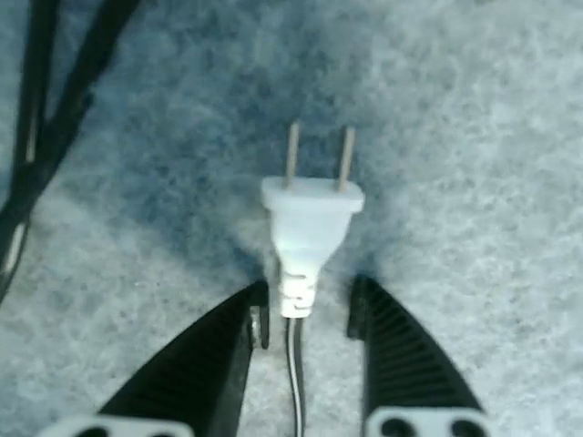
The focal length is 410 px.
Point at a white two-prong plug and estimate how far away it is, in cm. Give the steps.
Pixel: (312, 209)
Opposite edges: (270, 224), (360, 210)
Apparent size = sqrt((360 - 270)^2 + (224 - 210)^2) = 91 px
True size: about 2.5 cm
Distance from the camera = focal length * true size / apparent size = 410 * 2.5 / 91 = 11.3 cm
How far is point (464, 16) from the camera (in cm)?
9.7
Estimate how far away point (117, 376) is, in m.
0.15
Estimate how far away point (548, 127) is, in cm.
10.7
